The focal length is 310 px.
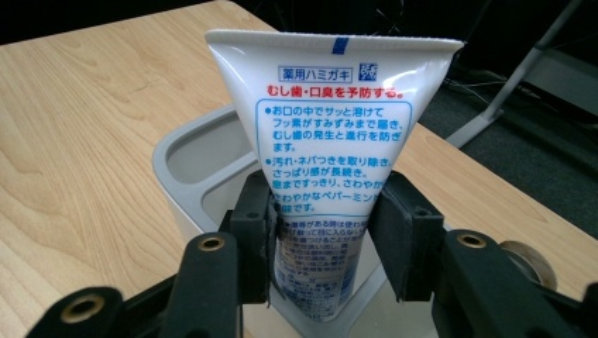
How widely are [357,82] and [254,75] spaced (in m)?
0.03

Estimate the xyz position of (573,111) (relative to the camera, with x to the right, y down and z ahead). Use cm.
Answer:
(150.8, -31.2, 167.1)

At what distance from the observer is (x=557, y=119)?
5.561 ft

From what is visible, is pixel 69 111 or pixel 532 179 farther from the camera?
pixel 532 179

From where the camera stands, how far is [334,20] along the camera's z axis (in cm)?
153.4

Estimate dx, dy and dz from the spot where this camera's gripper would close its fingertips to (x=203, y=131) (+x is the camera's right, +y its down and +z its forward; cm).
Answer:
(-5.9, -2.6, 4.9)

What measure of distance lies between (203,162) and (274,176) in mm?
93

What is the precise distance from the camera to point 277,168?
0.08 metres

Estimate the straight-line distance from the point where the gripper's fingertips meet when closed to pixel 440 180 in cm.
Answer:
24.3

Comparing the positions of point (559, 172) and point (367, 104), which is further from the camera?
point (559, 172)

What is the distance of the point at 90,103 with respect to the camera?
31.7 cm

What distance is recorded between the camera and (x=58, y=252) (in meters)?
0.22

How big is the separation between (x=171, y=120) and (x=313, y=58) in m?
0.28

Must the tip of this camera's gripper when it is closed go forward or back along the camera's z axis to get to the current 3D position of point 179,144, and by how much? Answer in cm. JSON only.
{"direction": "forward", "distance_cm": 3.7}

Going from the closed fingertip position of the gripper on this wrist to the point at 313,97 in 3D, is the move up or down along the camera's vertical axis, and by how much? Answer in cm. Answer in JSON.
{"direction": "up", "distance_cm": 2.4}

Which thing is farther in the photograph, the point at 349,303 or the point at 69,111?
the point at 69,111

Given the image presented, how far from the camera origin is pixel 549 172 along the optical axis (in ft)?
4.63

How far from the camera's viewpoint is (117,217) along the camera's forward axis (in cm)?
24.0

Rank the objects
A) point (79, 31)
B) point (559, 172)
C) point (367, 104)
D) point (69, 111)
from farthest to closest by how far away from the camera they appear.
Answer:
1. point (559, 172)
2. point (79, 31)
3. point (69, 111)
4. point (367, 104)

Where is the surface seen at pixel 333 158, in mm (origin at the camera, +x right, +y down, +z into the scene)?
(9, -3, 80)

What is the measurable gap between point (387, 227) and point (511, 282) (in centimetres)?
3.1

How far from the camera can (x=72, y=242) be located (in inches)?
8.75

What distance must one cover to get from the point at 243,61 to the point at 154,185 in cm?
22.3

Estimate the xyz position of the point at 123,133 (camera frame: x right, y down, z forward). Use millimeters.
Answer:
(-170, -35, 296)

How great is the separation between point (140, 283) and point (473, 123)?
5.449ft

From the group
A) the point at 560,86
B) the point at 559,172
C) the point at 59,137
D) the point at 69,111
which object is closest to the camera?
the point at 59,137

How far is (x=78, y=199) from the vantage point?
24.5 centimetres
